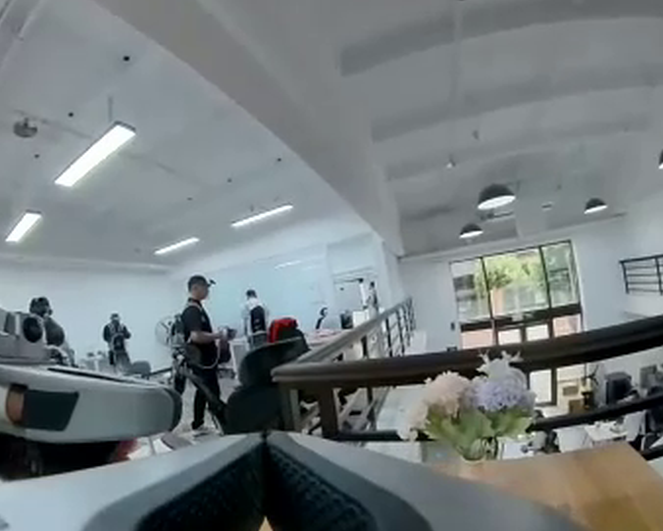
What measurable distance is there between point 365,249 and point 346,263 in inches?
18.45

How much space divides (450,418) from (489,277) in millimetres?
7338

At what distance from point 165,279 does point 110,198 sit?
9.088ft

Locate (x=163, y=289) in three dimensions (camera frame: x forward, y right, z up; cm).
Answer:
(645.4, -407.5, -53.7)

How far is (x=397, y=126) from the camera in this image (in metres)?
4.26

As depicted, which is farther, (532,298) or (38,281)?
(532,298)

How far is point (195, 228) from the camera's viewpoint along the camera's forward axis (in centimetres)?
640.1

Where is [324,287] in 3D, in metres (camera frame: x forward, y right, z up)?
(5.803, -0.127, -0.420)

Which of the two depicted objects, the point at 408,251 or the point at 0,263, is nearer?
the point at 0,263

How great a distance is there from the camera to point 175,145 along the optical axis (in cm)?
365.1

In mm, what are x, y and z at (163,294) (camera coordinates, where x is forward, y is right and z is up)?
(6420, -4060, -682)

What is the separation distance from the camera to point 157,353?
19.487 ft

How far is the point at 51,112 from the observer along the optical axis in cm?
215.7

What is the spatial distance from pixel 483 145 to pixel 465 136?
23.42 inches

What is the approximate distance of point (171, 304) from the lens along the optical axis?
6.56m

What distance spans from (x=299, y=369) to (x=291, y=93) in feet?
4.06

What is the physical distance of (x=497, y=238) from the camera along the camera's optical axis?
22.145ft

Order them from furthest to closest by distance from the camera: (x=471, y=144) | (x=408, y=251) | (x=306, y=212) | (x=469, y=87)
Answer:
(x=408, y=251)
(x=306, y=212)
(x=471, y=144)
(x=469, y=87)

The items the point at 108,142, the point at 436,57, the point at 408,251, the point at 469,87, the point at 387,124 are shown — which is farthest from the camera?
the point at 408,251

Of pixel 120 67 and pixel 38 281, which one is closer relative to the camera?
pixel 120 67

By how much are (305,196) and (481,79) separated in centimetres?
371.4

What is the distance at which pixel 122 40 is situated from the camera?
73.44 inches

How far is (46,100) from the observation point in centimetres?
198.0
